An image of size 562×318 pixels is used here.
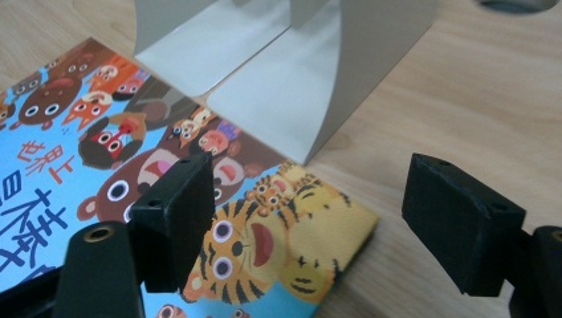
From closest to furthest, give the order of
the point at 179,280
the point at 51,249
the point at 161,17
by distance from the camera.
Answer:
the point at 179,280, the point at 51,249, the point at 161,17

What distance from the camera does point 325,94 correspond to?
170 mm

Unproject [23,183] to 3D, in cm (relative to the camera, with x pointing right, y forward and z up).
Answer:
(-14.1, 15.7, -1.4)

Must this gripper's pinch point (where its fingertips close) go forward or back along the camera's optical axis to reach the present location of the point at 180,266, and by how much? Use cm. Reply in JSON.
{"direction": "back", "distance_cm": 4.2}

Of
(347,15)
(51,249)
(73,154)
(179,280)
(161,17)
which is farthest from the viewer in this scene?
(161,17)

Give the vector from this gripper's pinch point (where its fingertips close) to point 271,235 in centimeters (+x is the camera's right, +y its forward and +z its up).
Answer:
(-1.3, 0.7, -2.5)

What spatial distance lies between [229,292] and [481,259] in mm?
83

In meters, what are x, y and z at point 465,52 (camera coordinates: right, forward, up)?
(0.111, 0.172, 0.064)

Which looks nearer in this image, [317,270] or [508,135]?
[317,270]

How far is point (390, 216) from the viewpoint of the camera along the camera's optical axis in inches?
4.93

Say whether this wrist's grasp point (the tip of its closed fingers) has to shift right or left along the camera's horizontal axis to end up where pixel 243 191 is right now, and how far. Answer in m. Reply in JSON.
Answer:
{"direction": "left", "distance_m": 0.026}

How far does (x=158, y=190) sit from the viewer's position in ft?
0.238

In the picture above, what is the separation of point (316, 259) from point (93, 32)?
288mm

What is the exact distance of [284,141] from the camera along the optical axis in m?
0.156

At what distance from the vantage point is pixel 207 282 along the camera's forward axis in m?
0.112

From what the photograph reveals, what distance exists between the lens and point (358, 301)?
11.0 cm

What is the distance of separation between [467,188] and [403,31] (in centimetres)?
11.4

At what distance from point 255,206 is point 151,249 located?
0.064 metres

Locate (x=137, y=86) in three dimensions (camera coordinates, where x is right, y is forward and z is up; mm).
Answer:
(-94, 189, 47)

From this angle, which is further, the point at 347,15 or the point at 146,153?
the point at 146,153

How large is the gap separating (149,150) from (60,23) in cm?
24.1

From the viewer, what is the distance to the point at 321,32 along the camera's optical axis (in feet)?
0.671

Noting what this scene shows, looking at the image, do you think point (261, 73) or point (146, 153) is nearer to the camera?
point (146, 153)

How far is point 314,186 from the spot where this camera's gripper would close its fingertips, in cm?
1.9

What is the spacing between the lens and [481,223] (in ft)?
0.209

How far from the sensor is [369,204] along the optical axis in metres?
0.130

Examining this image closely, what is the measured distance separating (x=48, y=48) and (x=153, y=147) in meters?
0.204
